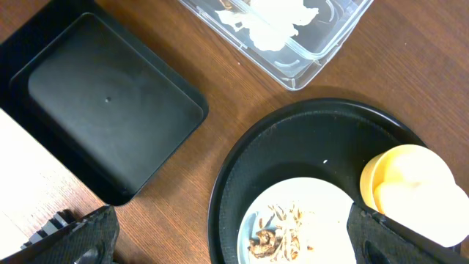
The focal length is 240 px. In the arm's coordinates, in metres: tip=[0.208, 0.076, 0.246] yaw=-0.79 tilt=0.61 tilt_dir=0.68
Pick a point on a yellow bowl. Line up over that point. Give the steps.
Yellow bowl: pixel (409, 163)
Going straight down, the gripper lands at: (221, 182)
Gap right in the picture ≈ 0.268 m
Gap up in the picture ≈ 0.029 m
Picture right, in the arm's axes = (cos(yaw), sin(yaw)) = (cos(-0.79), sin(-0.79)) = (0.704, -0.710)
Picture up, in the arm's axes = (-sin(yaw), cos(yaw)) = (0.710, 0.704)
Move = gap right × picture right + gap up × picture up = 0.268 × (0.704, -0.710) + 0.029 × (0.710, 0.704) = (0.209, -0.170) m
New position = tip + move = (0.208, 0.076) + (0.209, -0.170) = (0.417, -0.094) m
Length of the move = √(0.209² + (-0.170)²) = 0.269 m
Lined up before the move (within 0.02 m)? 0.269 ≥ 0.02, so no
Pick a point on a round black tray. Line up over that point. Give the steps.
Round black tray: pixel (318, 138)
Going straight down, the gripper lands at: (221, 182)
Gap right in the picture ≈ 0.147 m
Gap up in the picture ≈ 0.066 m
Picture right, in the arm's axes = (cos(yaw), sin(yaw)) = (cos(-0.79), sin(-0.79)) = (0.704, -0.710)
Picture up, in the arm's axes = (-sin(yaw), cos(yaw)) = (0.710, 0.704)
Move = gap right × picture right + gap up × picture up = 0.147 × (0.704, -0.710) + 0.066 × (0.710, 0.704) = (0.150, -0.058) m
New position = tip + move = (0.208, 0.076) + (0.150, -0.058) = (0.358, 0.018) m
Length of the move = √(0.150² + (-0.058)²) = 0.161 m
Lined up before the move (within 0.02 m)? 0.161 ≥ 0.02, so no
